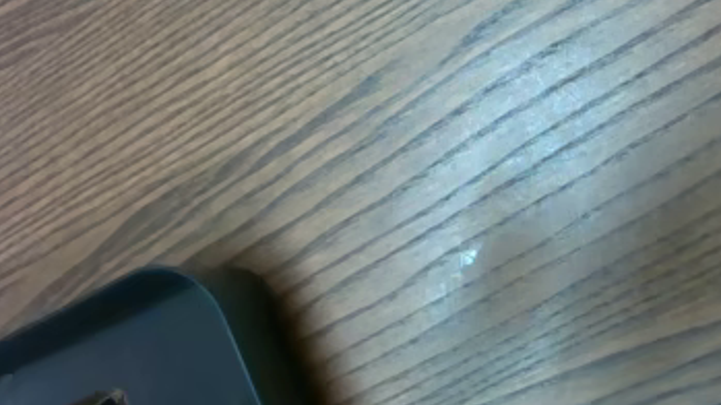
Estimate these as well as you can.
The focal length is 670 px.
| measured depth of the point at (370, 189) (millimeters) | 239 |
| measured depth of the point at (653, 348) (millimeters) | 207 |
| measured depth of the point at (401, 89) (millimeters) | 232 |
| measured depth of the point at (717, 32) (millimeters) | 194 |
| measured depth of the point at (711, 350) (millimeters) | 201 |
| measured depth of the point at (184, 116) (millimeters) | 264 |
